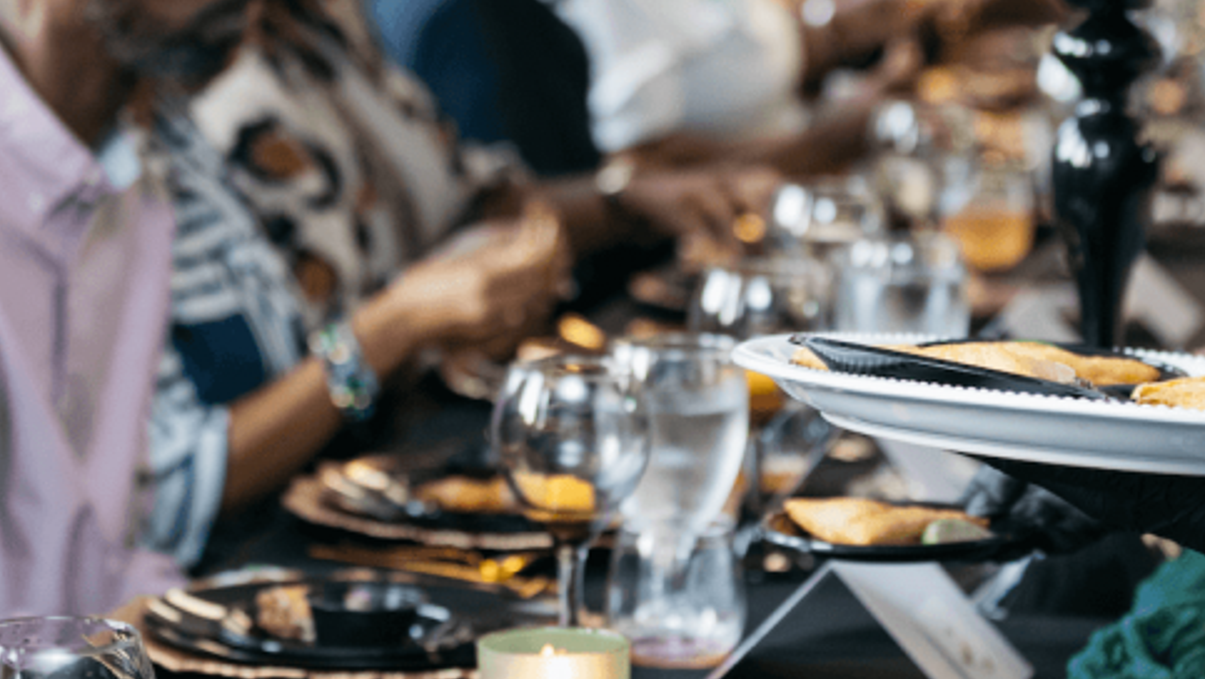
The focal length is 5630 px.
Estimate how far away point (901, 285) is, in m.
3.301
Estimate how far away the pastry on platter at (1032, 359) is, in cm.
260.7
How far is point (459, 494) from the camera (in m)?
3.151
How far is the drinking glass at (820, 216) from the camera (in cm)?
351.6
